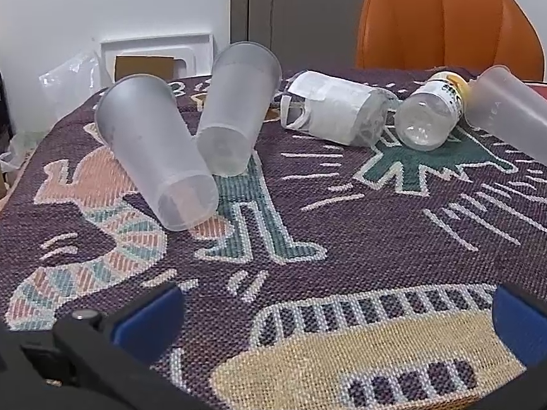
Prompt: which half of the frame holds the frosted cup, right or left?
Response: left

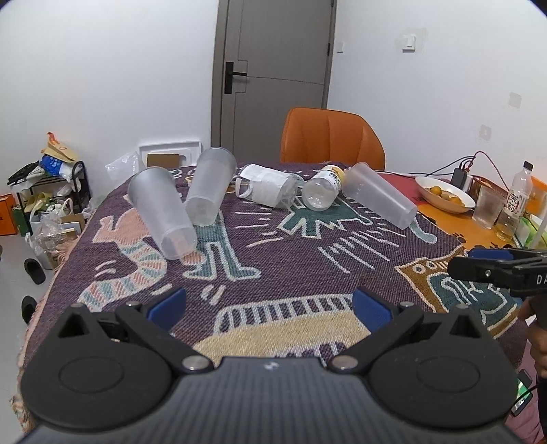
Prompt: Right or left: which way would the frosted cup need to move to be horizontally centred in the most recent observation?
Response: right

